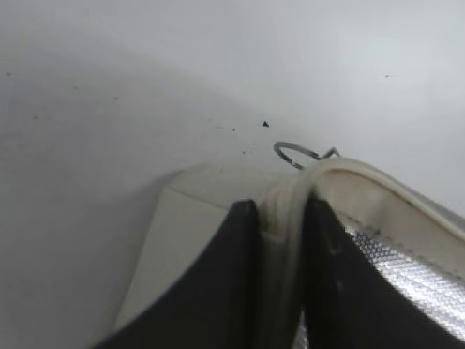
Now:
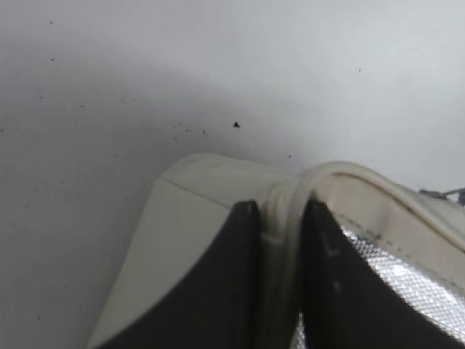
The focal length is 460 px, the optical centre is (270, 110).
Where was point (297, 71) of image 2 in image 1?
[325, 74]
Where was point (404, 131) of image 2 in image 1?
[429, 138]
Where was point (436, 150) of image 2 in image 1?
[460, 159]
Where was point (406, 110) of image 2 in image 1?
[431, 117]
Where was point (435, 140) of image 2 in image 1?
[459, 148]
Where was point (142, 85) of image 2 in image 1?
[173, 82]
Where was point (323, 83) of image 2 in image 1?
[351, 87]
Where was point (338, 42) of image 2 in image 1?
[366, 47]
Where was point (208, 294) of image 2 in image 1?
on the gripper
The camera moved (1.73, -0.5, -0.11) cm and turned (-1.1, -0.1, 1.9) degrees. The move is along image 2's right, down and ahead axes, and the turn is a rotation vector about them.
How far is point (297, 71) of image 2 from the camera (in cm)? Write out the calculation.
Same point in image 1: (325, 74)
Lens distortion: small
Without the rotation = (325, 74) rotated by (1.1, 0.1, -1.9) degrees = (325, 63)
Shift in x = 325 - 297 = 28 px
Pixels from centre = 325 - 270 = 55 px
Depth = (focal length * move right - pixels from centre * move ahead) / shift = (460 * 1.73 - 55 * (-0.11)) / 28 = (795.8 - (-6.05)) / 28 = 801.85 / 28 = 28.6 cm
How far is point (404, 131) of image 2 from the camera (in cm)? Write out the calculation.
Same point in image 1: (429, 138)
Lens distortion: small
Without the rotation = (429, 138) rotated by (1.1, 0.1, -1.9) degrees = (430, 124)
Shift in x = 430 - 404 = 26 px
Pixels from centre = 430 - 270 = 160 px
Depth = (focal length * move right - pixels from centre * move ahead) / shift = (460 * 1.73 - 160 * (-0.11)) / 26 = (795.8 - (-17.6)) / 26 = 813.4 / 26 = 31.3 cm
